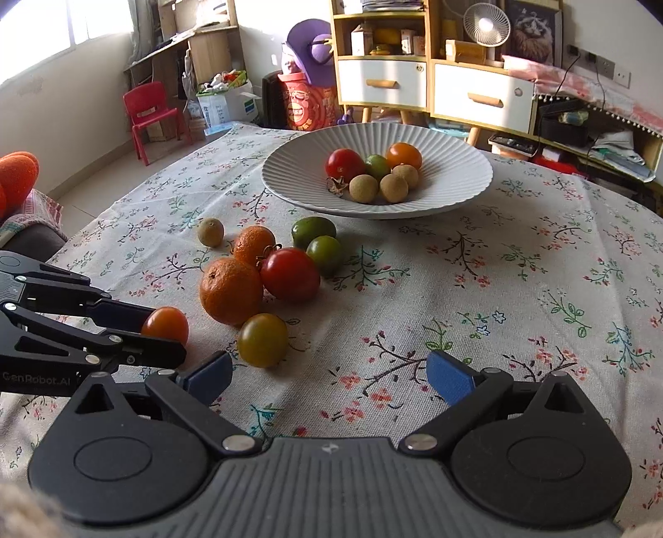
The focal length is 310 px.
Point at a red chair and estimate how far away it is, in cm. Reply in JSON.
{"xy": [151, 112], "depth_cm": 155.2}
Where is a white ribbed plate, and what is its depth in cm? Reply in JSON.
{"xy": [456, 174], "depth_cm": 24.9}
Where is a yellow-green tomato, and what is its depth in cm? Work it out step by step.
Pixel: (263, 339)
Opposite edges: (255, 366), (272, 314)
Size in the image = √((272 - 255)² + (366 - 314)²) = 55 px
Physical size ≈ 3.0 cm
Distance from the camera = focal length · physical size / size in the image = 310 · 3.0 / 55 = 16.9 cm
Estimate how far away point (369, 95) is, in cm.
102.8
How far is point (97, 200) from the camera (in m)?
1.259
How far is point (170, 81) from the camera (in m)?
1.516
